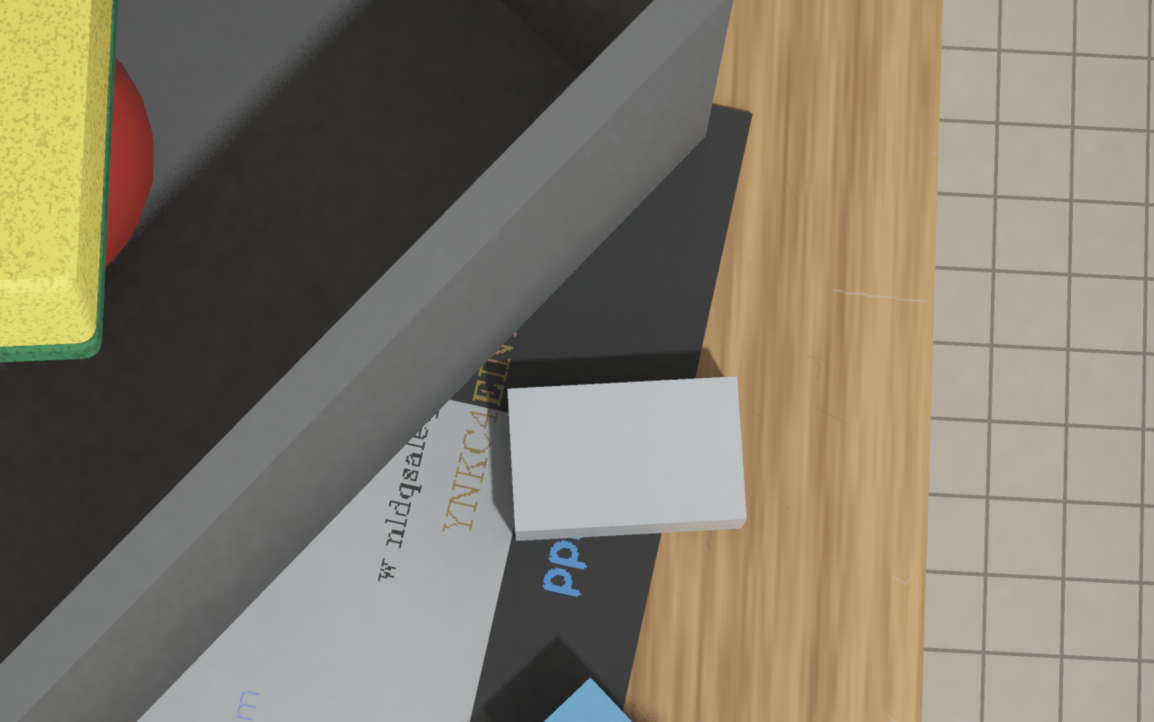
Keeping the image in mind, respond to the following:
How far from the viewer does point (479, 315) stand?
2.111 ft

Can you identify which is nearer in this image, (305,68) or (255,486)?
(255,486)

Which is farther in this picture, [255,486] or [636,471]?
[636,471]

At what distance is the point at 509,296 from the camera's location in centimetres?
65.8

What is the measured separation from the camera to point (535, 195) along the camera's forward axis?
0.589m

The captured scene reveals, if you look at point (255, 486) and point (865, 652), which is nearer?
point (255, 486)

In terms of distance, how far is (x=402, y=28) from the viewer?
71.5cm

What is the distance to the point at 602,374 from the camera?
70.2 cm

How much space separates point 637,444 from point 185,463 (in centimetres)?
11.2

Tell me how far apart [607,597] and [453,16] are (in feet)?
0.497

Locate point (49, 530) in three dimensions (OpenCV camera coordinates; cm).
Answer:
(-12.9, 4.1, 69.1)

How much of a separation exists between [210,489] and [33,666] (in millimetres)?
50

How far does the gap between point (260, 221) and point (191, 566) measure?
0.138 metres

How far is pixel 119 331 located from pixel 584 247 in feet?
0.384

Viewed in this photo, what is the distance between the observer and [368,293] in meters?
0.583

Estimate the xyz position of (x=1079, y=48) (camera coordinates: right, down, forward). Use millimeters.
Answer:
(272, -169, 1533)

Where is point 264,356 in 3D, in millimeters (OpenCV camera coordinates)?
(-77, -1, 699)

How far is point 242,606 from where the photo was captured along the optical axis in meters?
0.683

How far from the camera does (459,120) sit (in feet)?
2.331

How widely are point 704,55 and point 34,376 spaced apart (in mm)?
191

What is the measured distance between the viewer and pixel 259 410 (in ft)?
1.897
